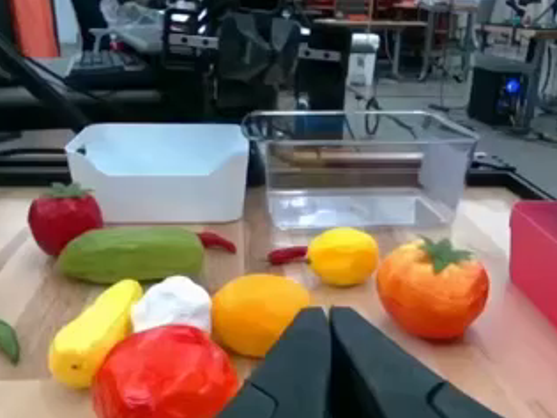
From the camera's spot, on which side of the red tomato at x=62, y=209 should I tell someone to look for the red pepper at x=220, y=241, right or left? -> right
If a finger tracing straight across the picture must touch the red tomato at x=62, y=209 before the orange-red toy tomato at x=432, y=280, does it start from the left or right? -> left
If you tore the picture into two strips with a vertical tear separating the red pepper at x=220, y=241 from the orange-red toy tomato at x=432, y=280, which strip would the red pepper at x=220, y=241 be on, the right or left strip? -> left
